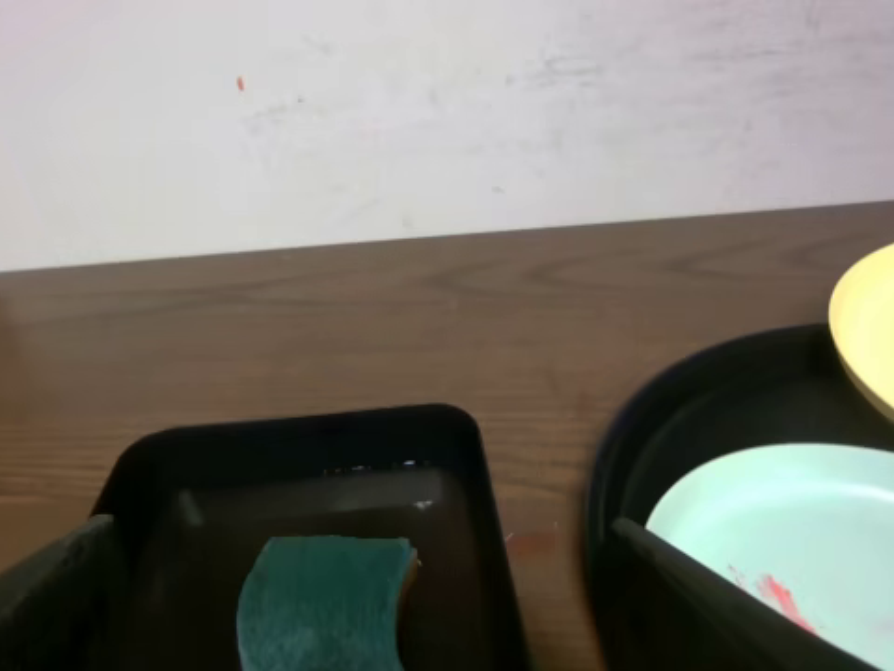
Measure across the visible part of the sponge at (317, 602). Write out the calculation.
Actual size ≈ 6.5 cm
Opposite edges: (239, 602), (399, 602)
Size in the image = 399 - 239 = 160 px
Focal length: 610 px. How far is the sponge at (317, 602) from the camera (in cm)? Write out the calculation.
Distance from the camera = focal length · actual size / size in the image = 610 · 6.5 / 160 = 24.8 cm
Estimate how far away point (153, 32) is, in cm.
52.6
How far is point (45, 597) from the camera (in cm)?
7.3
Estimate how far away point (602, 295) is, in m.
0.47
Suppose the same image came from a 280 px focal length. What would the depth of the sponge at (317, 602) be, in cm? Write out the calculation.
Distance from the camera = focal length · actual size / size in the image = 280 · 6.5 / 160 = 11.4 cm
